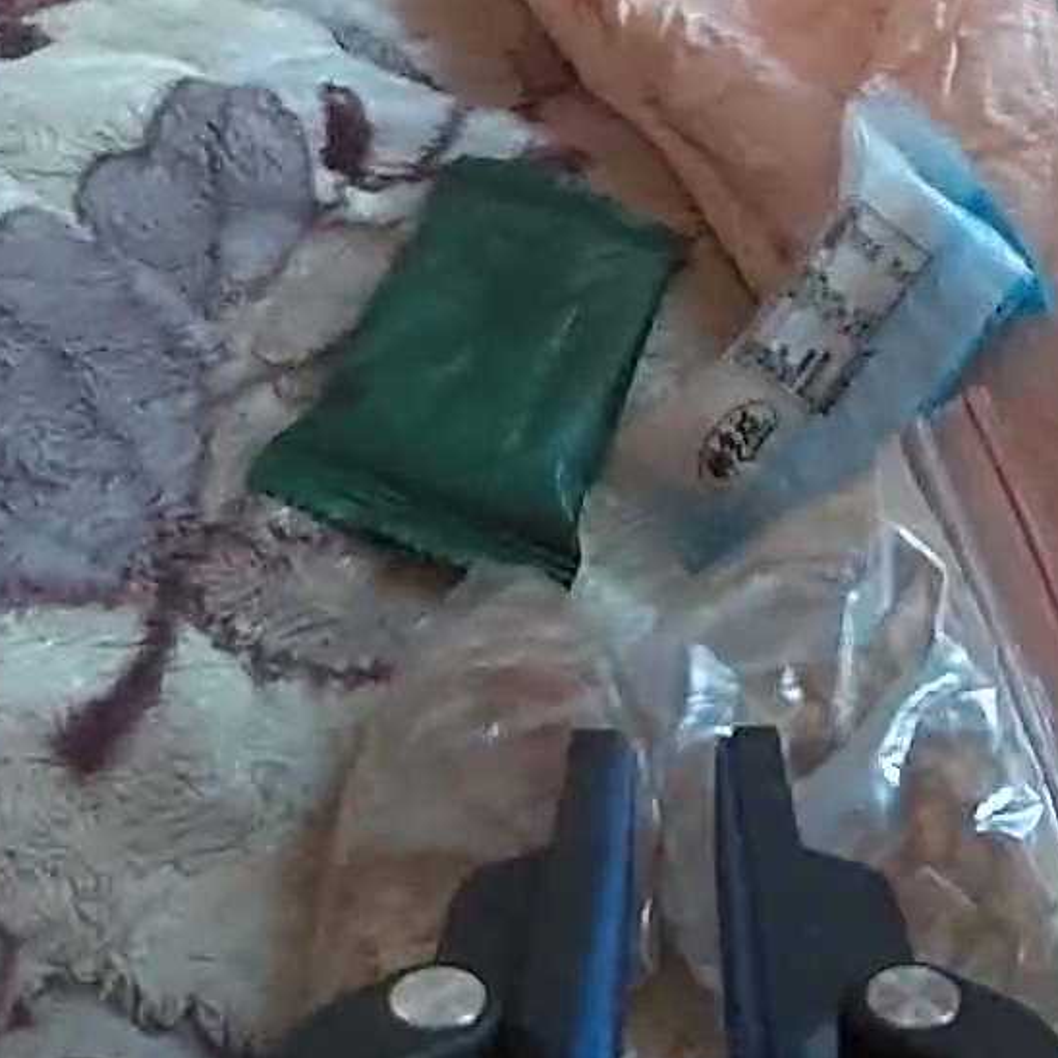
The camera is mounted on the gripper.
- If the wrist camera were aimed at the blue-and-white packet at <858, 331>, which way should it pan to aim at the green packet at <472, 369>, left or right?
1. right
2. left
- 2. left
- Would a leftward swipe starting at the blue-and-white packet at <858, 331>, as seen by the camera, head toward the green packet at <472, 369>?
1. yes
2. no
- 1. yes
